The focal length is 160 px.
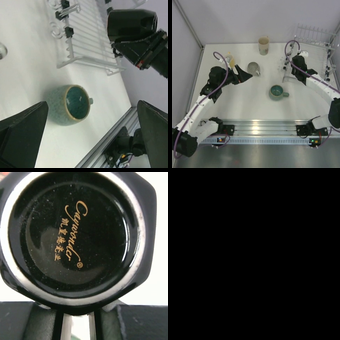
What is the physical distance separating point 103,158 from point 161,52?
0.401 metres

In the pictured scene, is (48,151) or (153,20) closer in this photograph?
(153,20)

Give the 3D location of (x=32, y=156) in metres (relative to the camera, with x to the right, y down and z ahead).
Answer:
(-0.037, 0.052, 0.114)

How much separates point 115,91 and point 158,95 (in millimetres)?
236

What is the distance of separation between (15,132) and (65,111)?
0.898 feet

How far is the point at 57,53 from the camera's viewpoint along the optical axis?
49.9cm

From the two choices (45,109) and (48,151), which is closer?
(45,109)

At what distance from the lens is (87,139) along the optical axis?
51.2 centimetres

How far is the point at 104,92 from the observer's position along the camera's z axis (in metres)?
0.656

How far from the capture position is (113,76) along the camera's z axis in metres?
0.742

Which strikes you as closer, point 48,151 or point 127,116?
point 48,151

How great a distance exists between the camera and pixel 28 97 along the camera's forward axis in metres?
0.388

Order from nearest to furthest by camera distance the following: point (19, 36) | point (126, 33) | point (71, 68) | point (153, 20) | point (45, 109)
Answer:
point (45, 109) → point (153, 20) → point (126, 33) → point (19, 36) → point (71, 68)

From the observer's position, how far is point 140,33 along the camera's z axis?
359 mm

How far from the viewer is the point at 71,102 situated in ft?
1.453

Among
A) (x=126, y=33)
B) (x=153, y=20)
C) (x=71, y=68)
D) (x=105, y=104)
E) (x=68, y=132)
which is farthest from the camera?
(x=105, y=104)

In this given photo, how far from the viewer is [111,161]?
0.559 meters

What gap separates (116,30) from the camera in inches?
15.01

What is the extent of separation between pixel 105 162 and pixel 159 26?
24.40 inches

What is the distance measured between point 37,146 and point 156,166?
0.089 meters

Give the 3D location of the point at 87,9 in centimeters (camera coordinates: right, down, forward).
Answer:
(1.4, -33.3, 70.3)

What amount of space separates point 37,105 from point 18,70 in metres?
0.288

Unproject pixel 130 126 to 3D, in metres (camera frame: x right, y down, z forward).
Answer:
(0.227, 0.205, 0.755)
